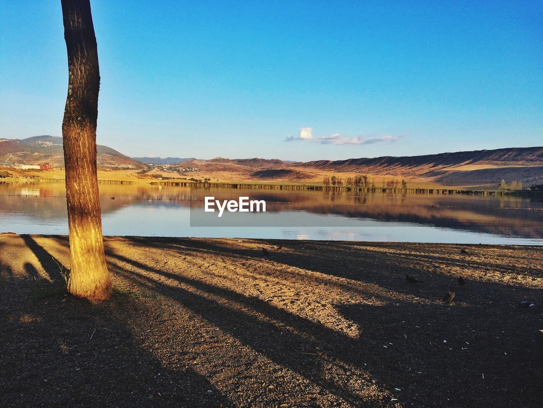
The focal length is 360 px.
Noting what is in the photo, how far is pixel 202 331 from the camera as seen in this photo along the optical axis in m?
5.39

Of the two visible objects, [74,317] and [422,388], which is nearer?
[422,388]

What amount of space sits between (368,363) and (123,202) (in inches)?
1700

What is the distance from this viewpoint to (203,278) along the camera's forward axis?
8594 millimetres

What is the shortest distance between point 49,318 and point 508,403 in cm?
627

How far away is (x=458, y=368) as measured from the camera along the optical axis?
14.9ft

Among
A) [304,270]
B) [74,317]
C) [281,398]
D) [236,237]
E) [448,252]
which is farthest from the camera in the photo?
[236,237]

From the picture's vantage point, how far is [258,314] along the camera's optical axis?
6180 mm

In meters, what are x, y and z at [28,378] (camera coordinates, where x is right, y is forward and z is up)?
(-2.67, 3.90, -1.91)

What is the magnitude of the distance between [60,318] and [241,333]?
113 inches

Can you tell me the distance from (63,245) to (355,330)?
37.1 feet

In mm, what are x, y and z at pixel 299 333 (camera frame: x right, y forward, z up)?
(425, 5441, -1976)

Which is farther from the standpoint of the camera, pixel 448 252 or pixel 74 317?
pixel 448 252

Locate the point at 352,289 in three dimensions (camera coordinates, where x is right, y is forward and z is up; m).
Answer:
(1.82, 7.99, -1.92)

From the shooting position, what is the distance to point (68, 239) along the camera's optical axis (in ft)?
47.3

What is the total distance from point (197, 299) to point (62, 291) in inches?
99.9

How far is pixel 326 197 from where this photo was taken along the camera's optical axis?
70.7m

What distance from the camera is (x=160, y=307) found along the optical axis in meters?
6.41

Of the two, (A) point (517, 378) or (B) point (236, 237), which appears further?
(B) point (236, 237)

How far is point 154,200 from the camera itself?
48750 mm

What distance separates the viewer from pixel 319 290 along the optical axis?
784 centimetres

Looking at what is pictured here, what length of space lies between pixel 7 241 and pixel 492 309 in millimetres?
15571

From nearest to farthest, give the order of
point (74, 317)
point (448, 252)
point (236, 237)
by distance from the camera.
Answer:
point (74, 317) < point (448, 252) < point (236, 237)
